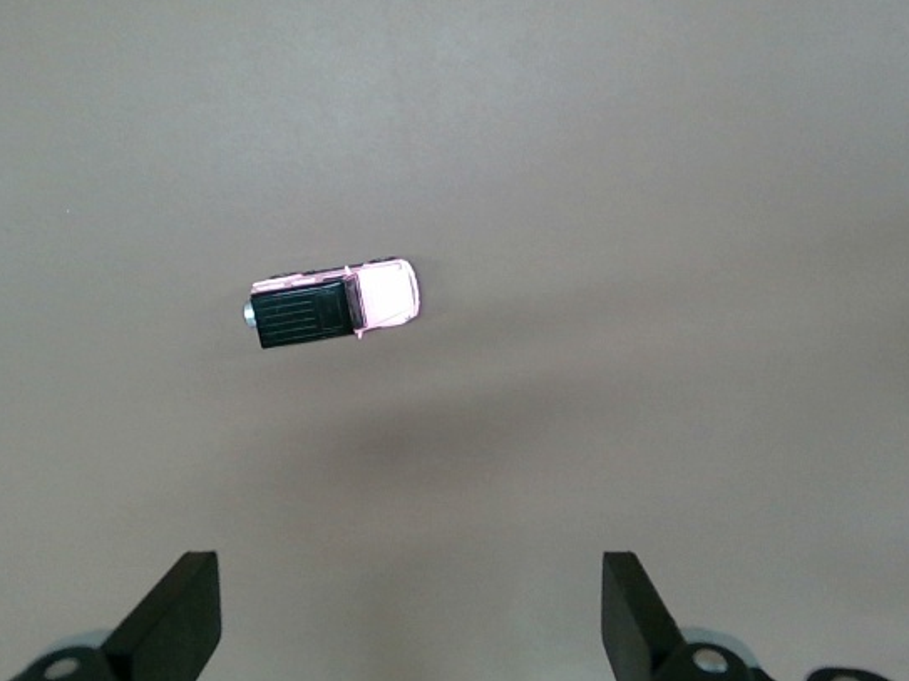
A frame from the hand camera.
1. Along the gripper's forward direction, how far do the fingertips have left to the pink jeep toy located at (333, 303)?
12.6 in.
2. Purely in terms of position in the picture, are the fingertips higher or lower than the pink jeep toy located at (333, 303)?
Lower.
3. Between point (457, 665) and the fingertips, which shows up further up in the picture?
The fingertips.
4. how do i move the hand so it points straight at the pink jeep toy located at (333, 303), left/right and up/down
3.1 in to the left; 1.7 in up.
